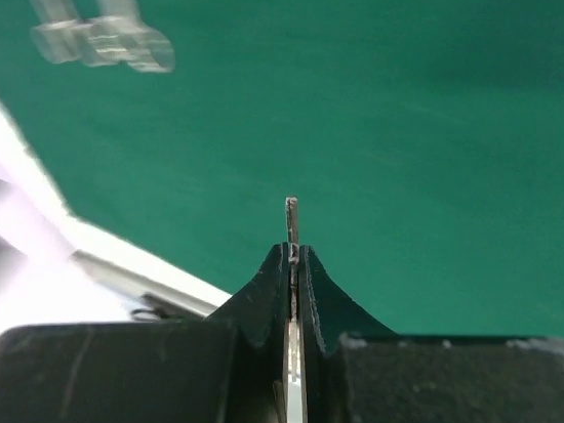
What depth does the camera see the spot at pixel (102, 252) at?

I'd say 60.1 cm.

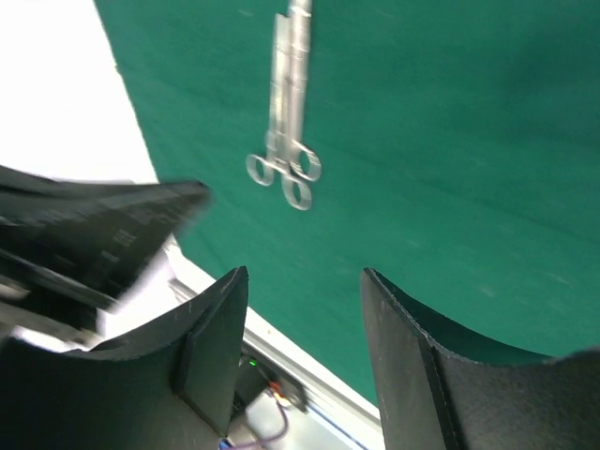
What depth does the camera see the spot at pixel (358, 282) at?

I'd say 31.5 cm.

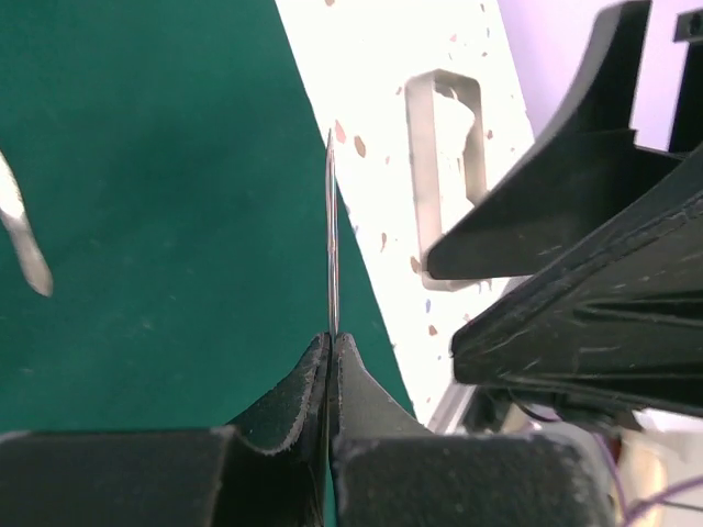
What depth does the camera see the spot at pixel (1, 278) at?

I'd say 18.3 cm.

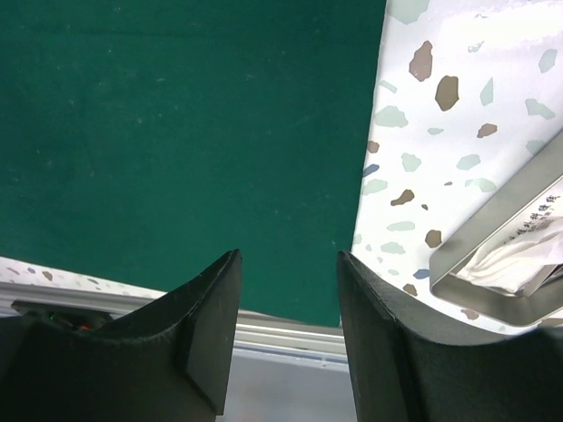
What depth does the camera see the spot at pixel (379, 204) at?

I'd say 26.3 cm.

